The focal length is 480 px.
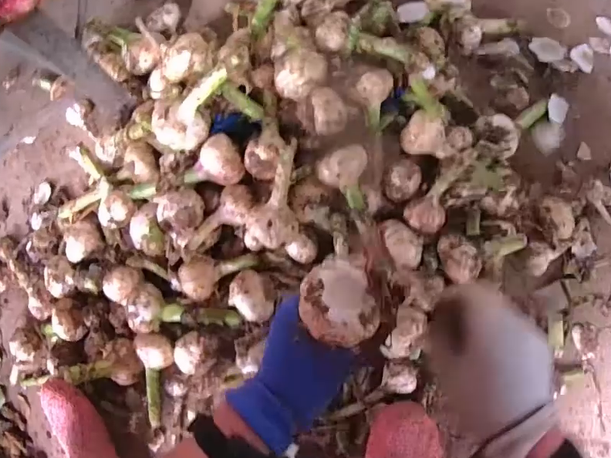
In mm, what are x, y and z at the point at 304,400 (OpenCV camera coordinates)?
(-2, 124, 329)

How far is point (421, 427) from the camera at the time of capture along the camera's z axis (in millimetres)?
490

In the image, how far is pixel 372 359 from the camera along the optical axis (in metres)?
0.55

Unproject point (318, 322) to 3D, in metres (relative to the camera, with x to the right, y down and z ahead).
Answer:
(0.008, 0.063, 0.317)

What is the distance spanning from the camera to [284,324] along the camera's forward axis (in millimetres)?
350

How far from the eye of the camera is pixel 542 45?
0.55m

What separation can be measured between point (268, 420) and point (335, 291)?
0.339 feet

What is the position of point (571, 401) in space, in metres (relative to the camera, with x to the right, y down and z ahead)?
(0.334, 0.209, 0.498)

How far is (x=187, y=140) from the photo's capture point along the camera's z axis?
1.644ft

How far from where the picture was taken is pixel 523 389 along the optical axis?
0.30m

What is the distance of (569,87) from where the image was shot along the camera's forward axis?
54.8 cm

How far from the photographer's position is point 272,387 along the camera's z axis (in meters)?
0.33

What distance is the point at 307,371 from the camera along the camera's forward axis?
13.07 inches
